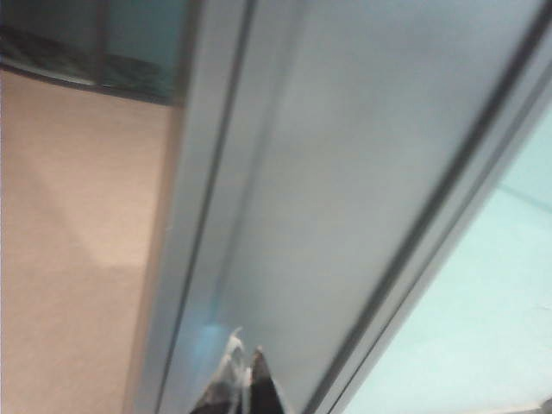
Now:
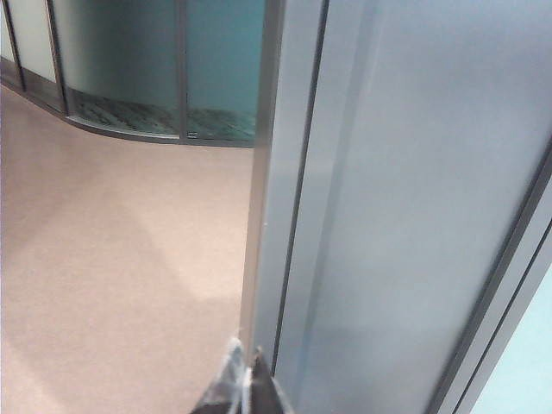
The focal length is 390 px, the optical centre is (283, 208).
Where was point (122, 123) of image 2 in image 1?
[26, 58]
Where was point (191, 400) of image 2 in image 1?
[85, 371]
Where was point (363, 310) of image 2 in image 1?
[262, 309]
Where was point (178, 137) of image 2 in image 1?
[91, 83]
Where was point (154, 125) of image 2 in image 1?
[65, 66]
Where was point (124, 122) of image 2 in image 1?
[29, 57]
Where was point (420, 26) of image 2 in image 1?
[342, 53]
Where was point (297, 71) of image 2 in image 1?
[215, 81]
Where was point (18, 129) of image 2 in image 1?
out of view
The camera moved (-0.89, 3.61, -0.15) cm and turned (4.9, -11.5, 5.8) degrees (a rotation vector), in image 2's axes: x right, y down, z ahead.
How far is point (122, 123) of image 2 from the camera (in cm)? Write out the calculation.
Same point in image 1: (26, 58)
Lens distortion: small
Without the rotation = (26, 58) rotated by (-4.9, 11.5, -5.8) degrees = (121, 128)
Disparity in y = 128 - 123 = 5 px, too small to triangulate
Depth: about 291.9 cm
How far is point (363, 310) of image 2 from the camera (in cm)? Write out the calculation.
Same point in image 1: (262, 309)
Lens distortion: small
Without the rotation = (262, 309) rotated by (-4.9, 11.5, -5.8) degrees = (354, 345)
Disparity in y = 345 - 310 = 35 px
Pixels from centre = 345 - 208 = 137 px
Depth = (focal length * move down - pixels from centre * move ahead) / disparity = (390 * 3.61 - 137 * (-0.15)) / 35 = (1407.9 - (-20.55)) / 35 = 1428.45 / 35 = 40.8 cm
